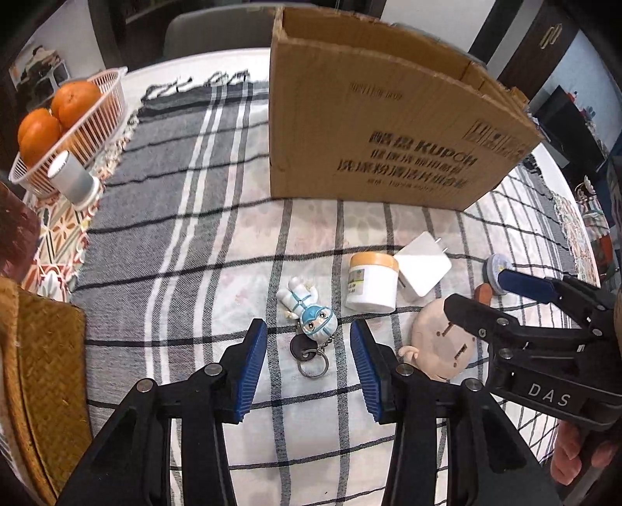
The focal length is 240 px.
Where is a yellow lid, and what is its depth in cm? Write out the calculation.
Position in the image: (368, 257)
Edges: (350, 258), (398, 262)
Apparent span = √((398 − 350)² + (262 − 258)²) = 48 px
True span ≈ 3.7 cm
Distance from the camera = focal length × true span ÷ apparent span = 240 × 3.7 ÷ 48 = 18.5 cm
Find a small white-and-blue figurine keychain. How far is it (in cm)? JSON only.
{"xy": [316, 318], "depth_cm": 16.5}
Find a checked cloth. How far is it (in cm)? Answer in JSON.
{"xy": [191, 253], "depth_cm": 19.3}
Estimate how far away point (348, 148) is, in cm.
15.4
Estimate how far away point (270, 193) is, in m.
0.208
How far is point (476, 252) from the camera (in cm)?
23.3
